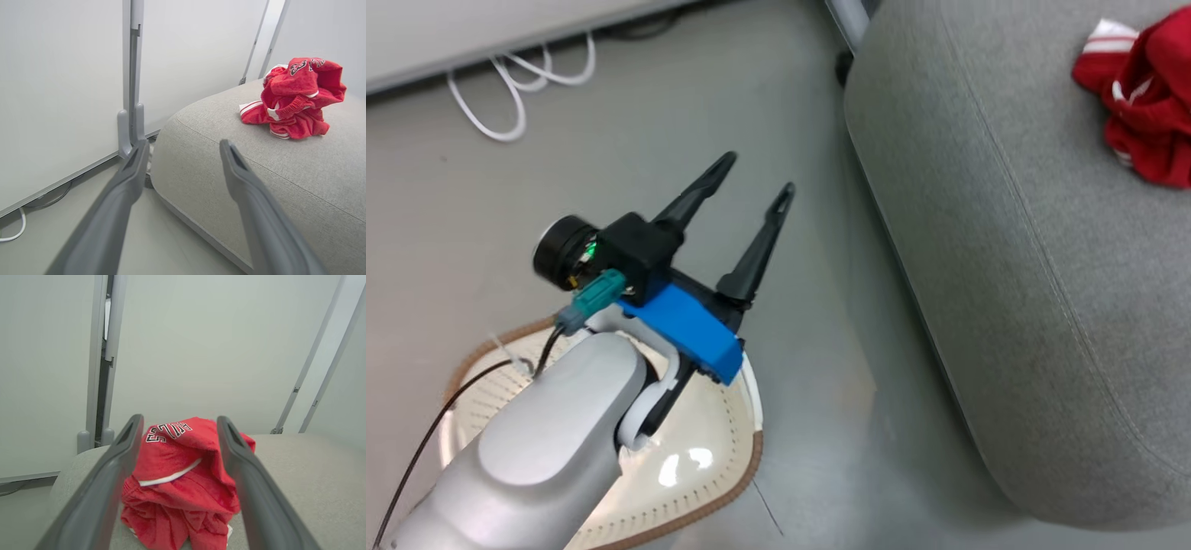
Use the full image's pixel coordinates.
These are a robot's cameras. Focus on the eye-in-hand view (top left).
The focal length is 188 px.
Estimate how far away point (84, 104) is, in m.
0.510
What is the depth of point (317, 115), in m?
0.369
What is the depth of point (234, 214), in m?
0.363
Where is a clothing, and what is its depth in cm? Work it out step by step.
Position in the image: (294, 103)
Opposite edges: (277, 136), (310, 57)
Span in the image = sqrt((310 - 277)^2 + (136 - 57)^2) = 86 px
Actual span ≈ 15.2 cm
Depth = focal length * actual span / span in the image = 188 * 15.2 / 86 = 33.2 cm
